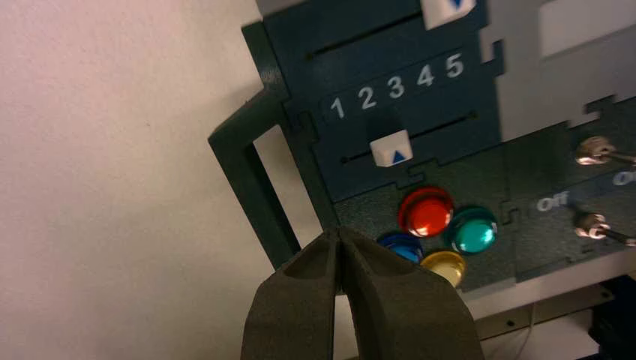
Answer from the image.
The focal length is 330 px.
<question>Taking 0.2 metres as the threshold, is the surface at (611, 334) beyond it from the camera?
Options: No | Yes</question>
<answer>Yes</answer>
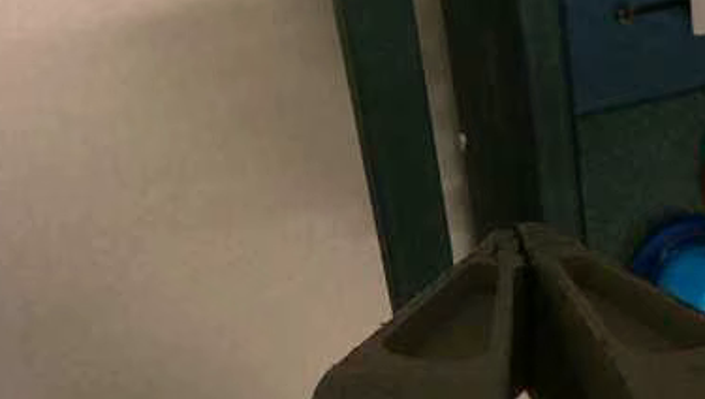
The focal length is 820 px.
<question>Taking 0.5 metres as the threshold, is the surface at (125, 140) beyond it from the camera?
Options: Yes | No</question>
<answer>No</answer>
